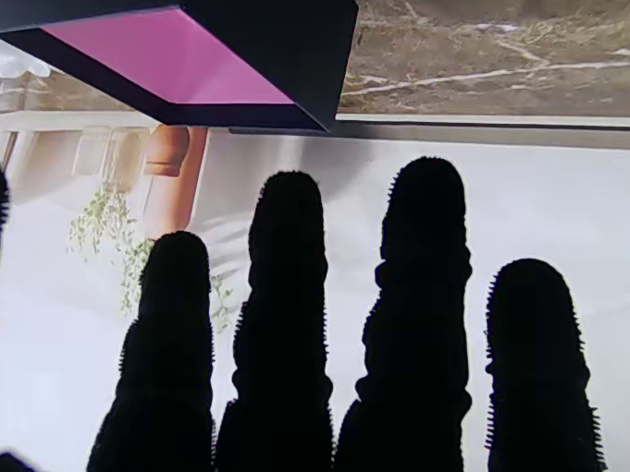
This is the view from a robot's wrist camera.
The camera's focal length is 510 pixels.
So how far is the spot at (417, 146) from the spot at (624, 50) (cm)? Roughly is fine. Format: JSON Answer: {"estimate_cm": 24}
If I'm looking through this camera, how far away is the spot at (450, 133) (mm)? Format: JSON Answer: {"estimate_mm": 520}
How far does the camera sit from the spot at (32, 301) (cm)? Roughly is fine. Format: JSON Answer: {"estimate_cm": 75}
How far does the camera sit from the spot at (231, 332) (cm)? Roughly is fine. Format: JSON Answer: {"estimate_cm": 60}
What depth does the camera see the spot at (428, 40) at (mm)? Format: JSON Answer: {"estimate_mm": 328}
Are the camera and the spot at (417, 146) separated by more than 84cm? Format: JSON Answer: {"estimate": false}
